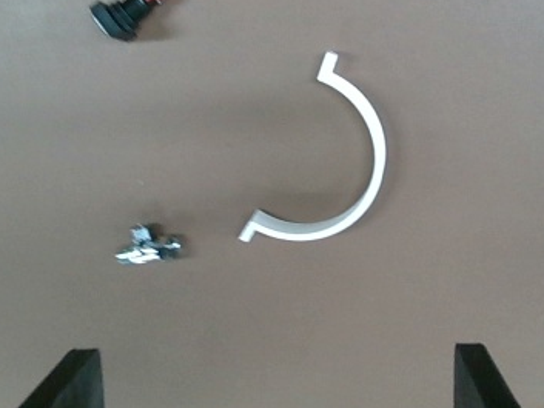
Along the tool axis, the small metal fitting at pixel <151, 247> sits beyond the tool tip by 41.1 cm.
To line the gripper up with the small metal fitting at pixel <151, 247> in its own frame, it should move 15.4 cm left and 8.4 cm down.
